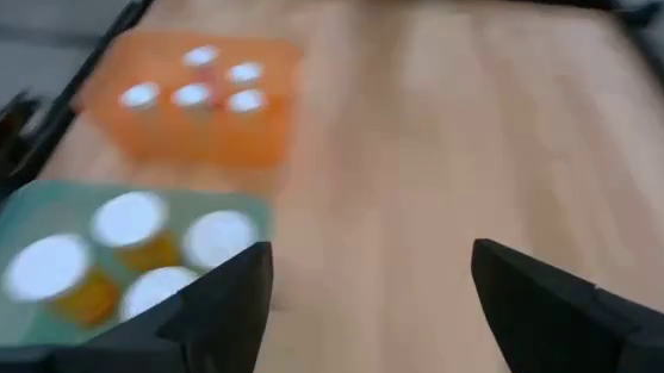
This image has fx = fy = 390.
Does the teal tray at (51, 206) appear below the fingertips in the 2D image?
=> nope
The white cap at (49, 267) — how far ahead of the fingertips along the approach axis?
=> 11.8 cm
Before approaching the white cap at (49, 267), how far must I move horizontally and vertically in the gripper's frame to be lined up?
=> 20.0 cm left; 7.7 cm down
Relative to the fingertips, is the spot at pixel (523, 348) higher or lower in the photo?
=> lower
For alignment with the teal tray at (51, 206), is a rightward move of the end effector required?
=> nope
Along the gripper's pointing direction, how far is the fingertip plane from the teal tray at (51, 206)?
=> 22.1 cm
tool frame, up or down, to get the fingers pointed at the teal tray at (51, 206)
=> down
